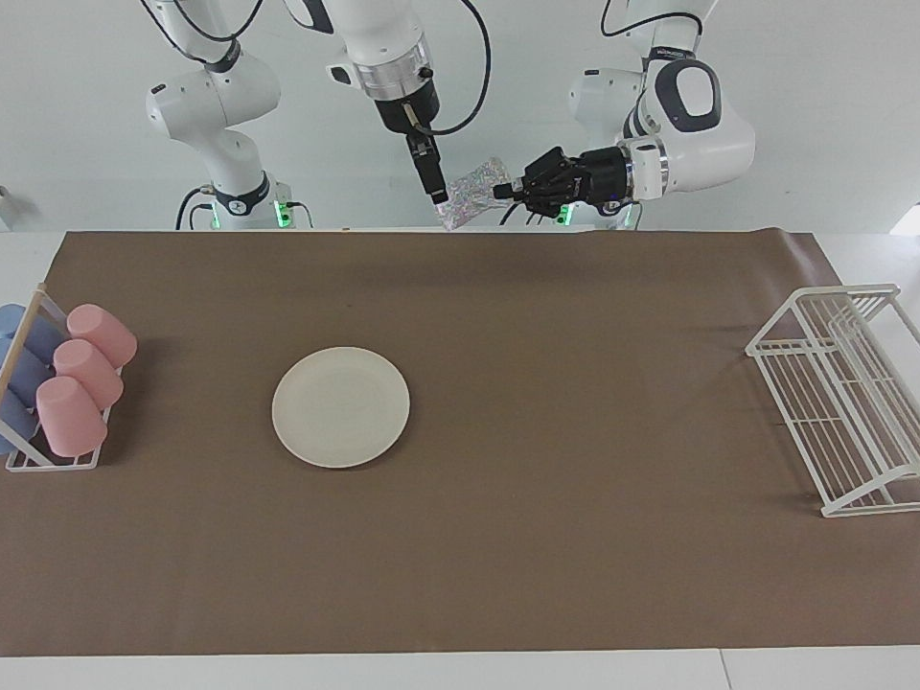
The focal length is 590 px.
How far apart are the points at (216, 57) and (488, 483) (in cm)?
87.4
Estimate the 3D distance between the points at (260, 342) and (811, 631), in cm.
96.1
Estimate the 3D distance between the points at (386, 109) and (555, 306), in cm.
57.5
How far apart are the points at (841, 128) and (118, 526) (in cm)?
219.3
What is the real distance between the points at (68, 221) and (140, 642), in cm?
165.9
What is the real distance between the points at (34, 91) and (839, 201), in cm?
255.5
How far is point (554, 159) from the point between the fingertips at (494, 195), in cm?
9.9
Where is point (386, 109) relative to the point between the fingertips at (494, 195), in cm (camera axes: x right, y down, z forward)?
-14.3, -6.3, -14.5
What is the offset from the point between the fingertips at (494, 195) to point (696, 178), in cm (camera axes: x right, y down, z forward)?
27.2, -1.3, -3.5
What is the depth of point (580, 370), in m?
1.053
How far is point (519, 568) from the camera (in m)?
0.852
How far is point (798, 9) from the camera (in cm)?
151.7
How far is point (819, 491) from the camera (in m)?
0.912
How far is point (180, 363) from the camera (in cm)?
104.4
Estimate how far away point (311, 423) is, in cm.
97.3
